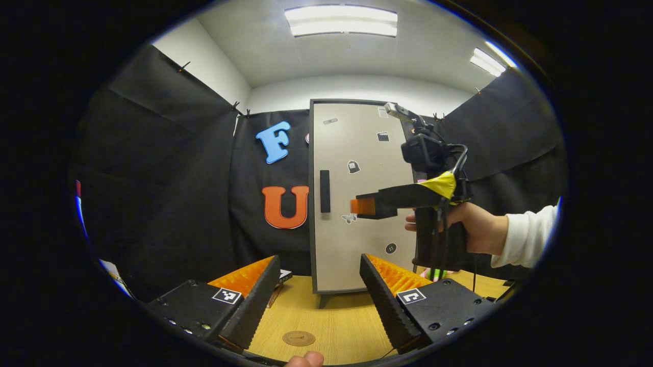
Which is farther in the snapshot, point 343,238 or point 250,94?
point 250,94

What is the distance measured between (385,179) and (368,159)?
0.100 m

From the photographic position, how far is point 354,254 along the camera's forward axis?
48.4 centimetres

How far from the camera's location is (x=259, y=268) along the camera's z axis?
0.374 feet

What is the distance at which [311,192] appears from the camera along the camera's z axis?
0.509m

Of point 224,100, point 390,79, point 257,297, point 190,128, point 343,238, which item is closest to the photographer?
point 257,297

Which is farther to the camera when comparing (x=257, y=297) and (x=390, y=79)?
(x=390, y=79)

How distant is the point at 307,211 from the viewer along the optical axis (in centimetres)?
92.1

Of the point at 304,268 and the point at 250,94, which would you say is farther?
the point at 250,94

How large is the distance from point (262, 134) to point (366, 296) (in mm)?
1294

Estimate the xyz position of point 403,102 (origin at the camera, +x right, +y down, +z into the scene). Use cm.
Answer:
(96.1, -113.1, 157.0)

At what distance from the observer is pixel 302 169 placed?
1.031m

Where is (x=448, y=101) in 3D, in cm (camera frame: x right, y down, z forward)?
(176.8, -133.9, 151.2)

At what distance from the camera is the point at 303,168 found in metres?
1.032

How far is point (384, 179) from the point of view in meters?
0.541

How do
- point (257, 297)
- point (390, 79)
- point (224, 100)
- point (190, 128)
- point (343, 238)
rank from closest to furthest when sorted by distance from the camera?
1. point (257, 297)
2. point (343, 238)
3. point (190, 128)
4. point (224, 100)
5. point (390, 79)

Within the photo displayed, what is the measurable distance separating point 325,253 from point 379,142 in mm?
487

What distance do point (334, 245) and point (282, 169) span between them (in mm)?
701

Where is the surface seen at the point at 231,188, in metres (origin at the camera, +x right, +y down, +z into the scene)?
(-0.602, 0.032, 0.943)

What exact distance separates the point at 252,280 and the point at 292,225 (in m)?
0.842

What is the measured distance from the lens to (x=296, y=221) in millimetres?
907

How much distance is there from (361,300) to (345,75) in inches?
98.50

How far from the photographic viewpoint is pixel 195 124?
69.5 cm
